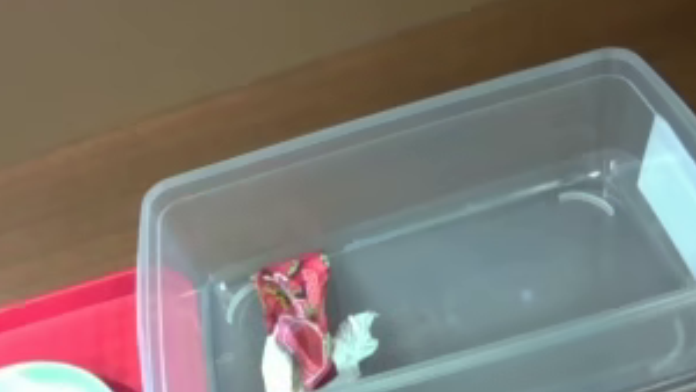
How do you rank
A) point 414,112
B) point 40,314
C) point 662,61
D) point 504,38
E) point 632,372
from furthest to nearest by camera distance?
1. point 504,38
2. point 662,61
3. point 40,314
4. point 414,112
5. point 632,372

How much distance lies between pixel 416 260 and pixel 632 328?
0.182 metres

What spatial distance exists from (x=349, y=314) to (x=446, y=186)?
0.109 m

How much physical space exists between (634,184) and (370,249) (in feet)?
0.583

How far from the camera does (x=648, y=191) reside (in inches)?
18.75

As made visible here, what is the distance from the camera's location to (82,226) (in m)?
0.616

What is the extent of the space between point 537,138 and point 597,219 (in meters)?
0.069

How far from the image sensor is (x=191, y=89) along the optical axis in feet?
2.277

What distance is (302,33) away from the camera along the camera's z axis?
0.685m

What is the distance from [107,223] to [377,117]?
0.263 meters

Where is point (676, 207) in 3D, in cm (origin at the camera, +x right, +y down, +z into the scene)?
(19.1, 0.8, 44.7)

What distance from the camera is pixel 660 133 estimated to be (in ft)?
1.470

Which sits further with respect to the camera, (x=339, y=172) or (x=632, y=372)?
(x=339, y=172)

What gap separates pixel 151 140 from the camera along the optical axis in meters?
0.675

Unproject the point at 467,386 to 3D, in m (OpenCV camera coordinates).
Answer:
(0.060, 0.096, 0.375)

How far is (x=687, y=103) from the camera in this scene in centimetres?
57.5

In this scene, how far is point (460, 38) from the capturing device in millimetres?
685

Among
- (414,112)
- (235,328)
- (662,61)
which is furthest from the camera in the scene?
(662,61)

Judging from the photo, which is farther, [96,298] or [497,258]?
[96,298]

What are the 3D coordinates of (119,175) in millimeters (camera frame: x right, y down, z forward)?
(-198, -17, 651)

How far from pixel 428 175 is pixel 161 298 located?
193mm

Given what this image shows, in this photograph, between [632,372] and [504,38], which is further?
[504,38]

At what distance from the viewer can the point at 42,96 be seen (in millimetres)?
660
